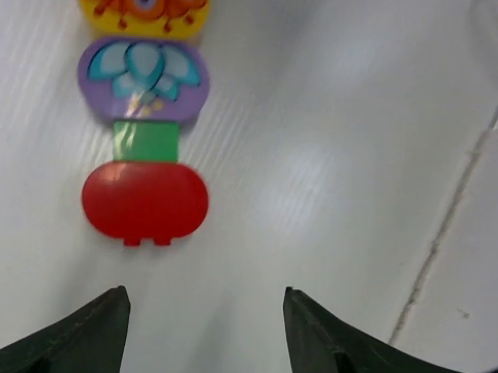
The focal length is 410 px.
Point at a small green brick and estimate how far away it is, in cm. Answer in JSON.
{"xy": [145, 140], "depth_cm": 19.8}
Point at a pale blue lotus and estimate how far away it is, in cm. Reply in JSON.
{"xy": [144, 76], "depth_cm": 19.2}
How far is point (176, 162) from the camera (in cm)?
20.3
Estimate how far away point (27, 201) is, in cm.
21.8
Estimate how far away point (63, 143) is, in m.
0.22
